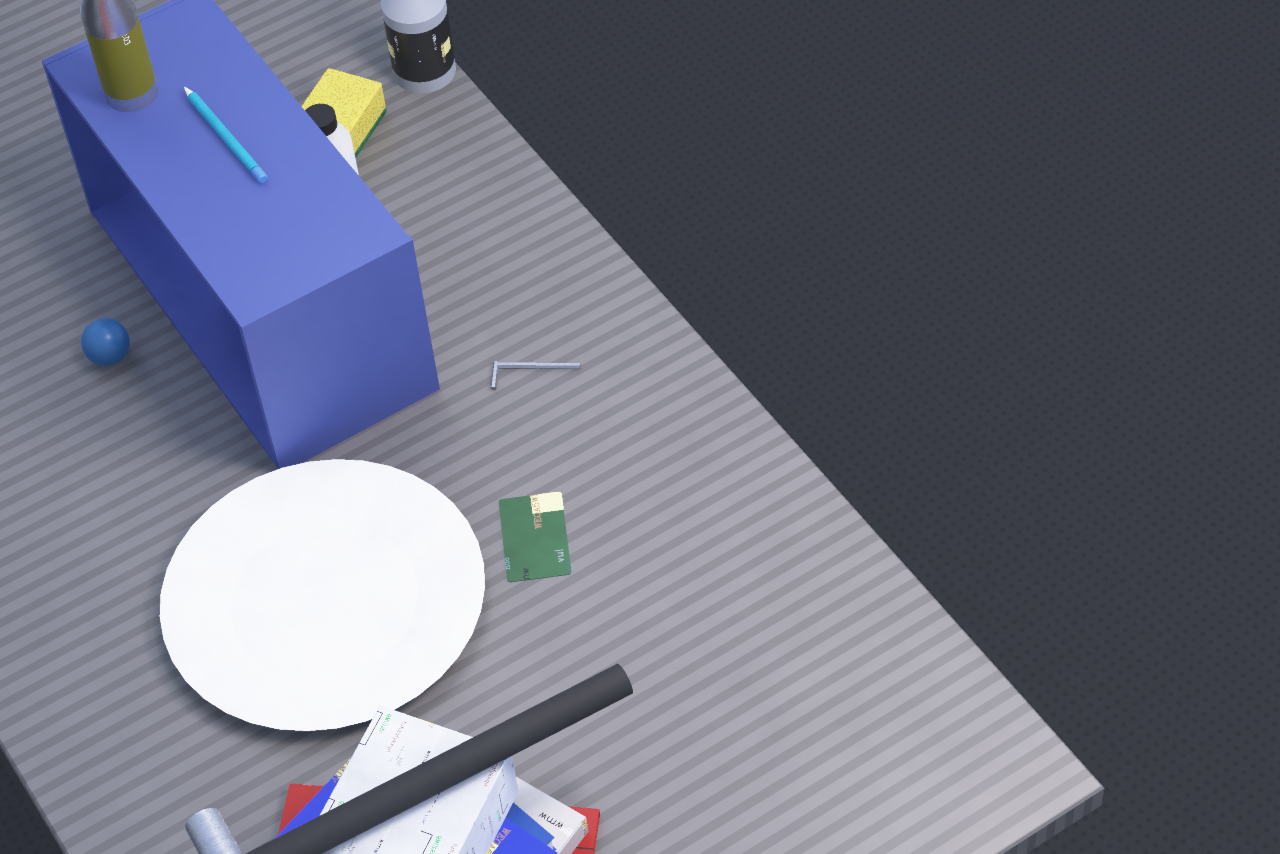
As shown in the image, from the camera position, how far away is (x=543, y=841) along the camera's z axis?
2.016 metres

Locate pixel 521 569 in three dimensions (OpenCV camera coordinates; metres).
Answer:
(-0.099, 0.119, 2.231)

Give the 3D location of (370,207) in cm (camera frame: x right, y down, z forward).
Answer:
(-22.4, -18.2, 222.2)

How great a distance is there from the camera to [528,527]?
225.6 centimetres

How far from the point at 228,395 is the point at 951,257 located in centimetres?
143.8

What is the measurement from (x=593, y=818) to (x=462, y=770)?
0.600 ft

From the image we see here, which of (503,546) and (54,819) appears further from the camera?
(503,546)

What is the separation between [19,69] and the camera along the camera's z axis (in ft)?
8.617

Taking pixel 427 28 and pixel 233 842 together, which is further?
pixel 427 28

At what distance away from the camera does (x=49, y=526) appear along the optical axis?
2.285m

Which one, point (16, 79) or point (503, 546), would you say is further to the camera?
point (16, 79)

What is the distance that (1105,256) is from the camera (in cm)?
353.5

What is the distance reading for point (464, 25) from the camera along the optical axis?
3866mm

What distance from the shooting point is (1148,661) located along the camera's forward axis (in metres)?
3.151

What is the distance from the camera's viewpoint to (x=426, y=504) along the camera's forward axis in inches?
88.99

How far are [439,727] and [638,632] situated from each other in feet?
0.874

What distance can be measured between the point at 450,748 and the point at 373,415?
44.9 centimetres

